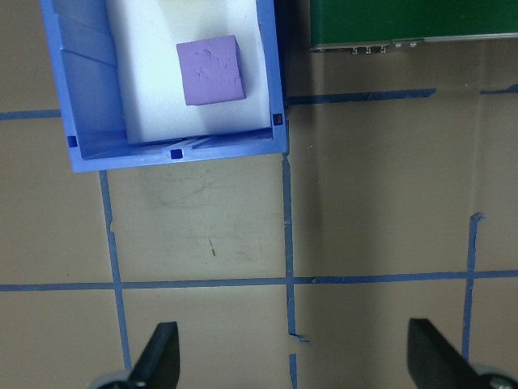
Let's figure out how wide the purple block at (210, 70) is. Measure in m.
roughly 0.058 metres
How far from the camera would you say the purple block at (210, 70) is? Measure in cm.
roughly 36.9 centimetres
